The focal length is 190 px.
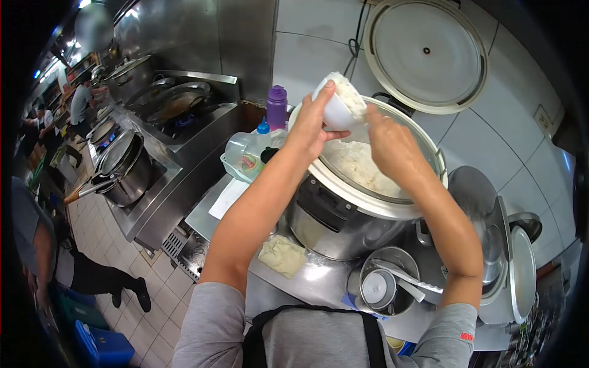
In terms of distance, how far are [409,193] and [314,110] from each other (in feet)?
0.565

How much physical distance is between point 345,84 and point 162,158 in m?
0.910

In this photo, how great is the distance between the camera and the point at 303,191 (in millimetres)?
286

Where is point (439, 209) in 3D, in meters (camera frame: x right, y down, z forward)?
(0.179, 0.020, 0.194)

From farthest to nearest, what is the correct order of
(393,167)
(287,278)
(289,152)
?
(287,278) → (289,152) → (393,167)

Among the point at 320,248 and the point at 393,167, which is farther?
the point at 320,248

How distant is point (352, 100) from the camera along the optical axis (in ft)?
0.852

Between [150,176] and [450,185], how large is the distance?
115.2 cm

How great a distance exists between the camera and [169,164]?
29.19 inches

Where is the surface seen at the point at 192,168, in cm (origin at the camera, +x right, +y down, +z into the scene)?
(-51.3, -12.2, 78.2)

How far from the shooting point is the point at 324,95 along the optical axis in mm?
246

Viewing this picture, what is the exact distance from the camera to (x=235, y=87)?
79.3 cm

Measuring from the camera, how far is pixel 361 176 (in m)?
0.484

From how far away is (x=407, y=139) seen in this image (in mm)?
212

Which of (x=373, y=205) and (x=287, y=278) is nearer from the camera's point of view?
(x=373, y=205)

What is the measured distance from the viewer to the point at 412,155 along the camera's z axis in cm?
20.7

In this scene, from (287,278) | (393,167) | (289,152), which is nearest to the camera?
(393,167)

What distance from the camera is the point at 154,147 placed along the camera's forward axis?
2.534ft

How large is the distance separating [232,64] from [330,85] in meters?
0.756

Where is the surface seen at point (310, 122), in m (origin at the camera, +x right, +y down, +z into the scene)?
(0.014, -0.100, 0.249)

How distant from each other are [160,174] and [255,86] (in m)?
0.615

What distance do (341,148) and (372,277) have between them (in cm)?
35.9

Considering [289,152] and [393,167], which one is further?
[289,152]
